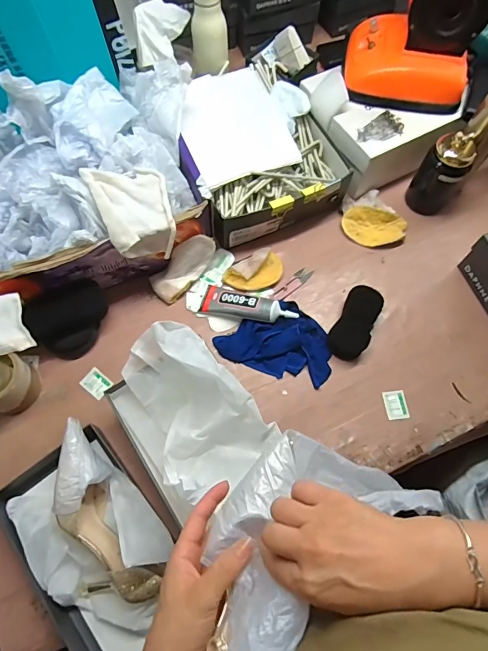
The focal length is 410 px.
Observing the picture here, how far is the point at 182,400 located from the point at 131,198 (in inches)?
12.08

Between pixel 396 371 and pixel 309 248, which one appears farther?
pixel 309 248

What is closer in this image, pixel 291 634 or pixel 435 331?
pixel 291 634

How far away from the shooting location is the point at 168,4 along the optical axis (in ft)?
2.40

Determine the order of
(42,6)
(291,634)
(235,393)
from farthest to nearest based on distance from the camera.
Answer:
(42,6)
(235,393)
(291,634)

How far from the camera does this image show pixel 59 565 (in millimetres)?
526

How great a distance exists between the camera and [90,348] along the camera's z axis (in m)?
0.68

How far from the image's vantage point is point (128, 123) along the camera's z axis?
681 mm

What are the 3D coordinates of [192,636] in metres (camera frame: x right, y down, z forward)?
(-0.039, 0.236, 0.309)

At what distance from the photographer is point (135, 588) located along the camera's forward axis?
1.648 ft

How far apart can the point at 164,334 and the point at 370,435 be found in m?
0.36

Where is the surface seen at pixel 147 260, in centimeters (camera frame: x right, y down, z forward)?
(-16.3, -11.0, 68.5)

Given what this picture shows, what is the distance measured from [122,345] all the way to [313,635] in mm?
501

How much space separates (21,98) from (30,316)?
1.039 feet

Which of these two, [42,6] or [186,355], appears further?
[42,6]

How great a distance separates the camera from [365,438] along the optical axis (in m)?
0.62

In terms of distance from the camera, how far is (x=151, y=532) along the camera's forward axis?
50.3 centimetres

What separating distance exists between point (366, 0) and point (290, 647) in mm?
1199

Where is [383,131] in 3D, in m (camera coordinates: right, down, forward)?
(0.248, -0.346, 0.724)

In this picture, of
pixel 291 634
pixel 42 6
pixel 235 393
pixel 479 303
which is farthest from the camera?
pixel 479 303

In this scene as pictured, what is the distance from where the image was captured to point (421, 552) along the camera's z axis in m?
0.28

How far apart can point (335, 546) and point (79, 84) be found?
2.353ft

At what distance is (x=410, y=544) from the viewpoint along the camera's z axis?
0.926 ft
